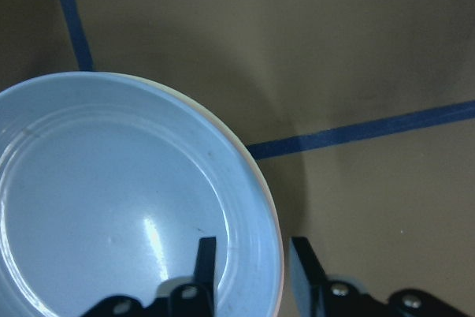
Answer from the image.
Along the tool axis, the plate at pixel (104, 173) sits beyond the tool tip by 68 mm.
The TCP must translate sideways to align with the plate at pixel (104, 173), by 87 mm left.
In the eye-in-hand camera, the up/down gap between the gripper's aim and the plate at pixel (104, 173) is 22 mm up.
